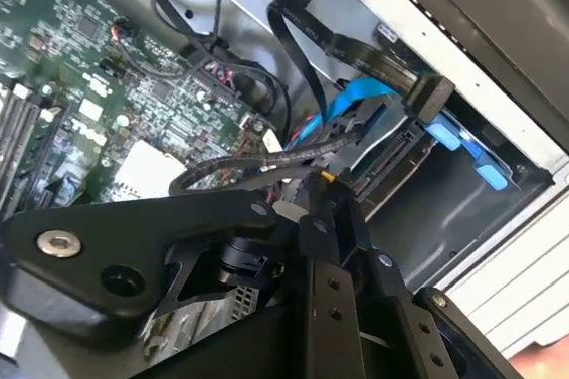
width of the black flat connector at <427, 91> in scene (m): 0.010
the black flat connector at <427, 91> / the disk at <392, 156> distance (m): 0.064
the black flat connector at <427, 91> overall length (m): 0.015
